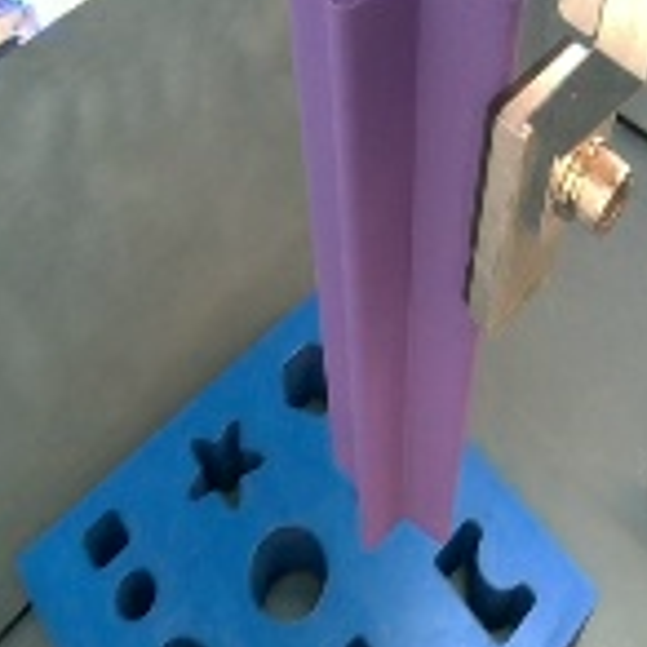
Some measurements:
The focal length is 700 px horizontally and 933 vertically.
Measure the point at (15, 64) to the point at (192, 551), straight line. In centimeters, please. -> 23.9
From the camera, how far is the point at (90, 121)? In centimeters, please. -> 44.6
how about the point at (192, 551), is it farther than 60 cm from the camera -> no
